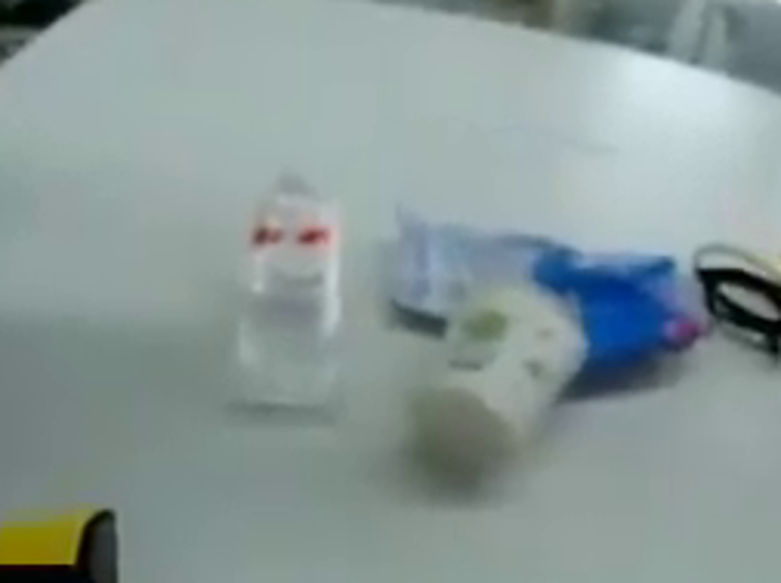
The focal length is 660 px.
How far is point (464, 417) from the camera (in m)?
0.29
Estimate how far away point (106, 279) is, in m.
0.36
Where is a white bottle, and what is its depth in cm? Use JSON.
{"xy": [285, 371], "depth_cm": 32.8}
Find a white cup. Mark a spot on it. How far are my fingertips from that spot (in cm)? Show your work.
Where the fingertips would meet: pixel (450, 489), depth: about 12.4 cm
White cup: pixel (510, 356), depth: about 30.2 cm
Ahead = object depth - fingertip depth = 30.2 - 12.4 = 17.8 cm
Right of the fingertips: about 2.5 cm
Down from the fingertips: about 0.5 cm
Total distance = sqrt(ahead^2 + right^2 + down^2) = sqrt(17.8^2 + 2.5^2 + 0.5^2) = 18.0 cm
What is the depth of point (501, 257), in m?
0.47
